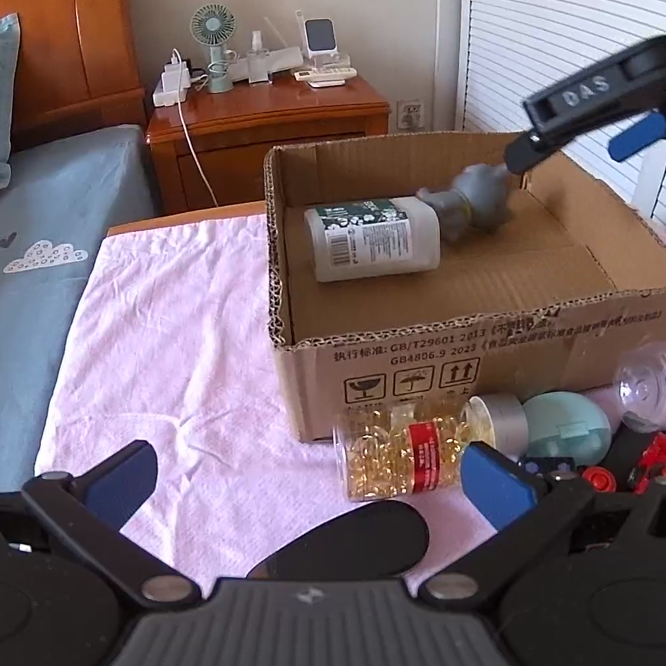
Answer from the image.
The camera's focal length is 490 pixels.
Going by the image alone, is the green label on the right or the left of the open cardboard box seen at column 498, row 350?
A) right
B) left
B
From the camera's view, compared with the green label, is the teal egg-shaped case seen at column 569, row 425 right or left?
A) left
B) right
B
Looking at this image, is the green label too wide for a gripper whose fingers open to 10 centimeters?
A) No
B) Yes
A
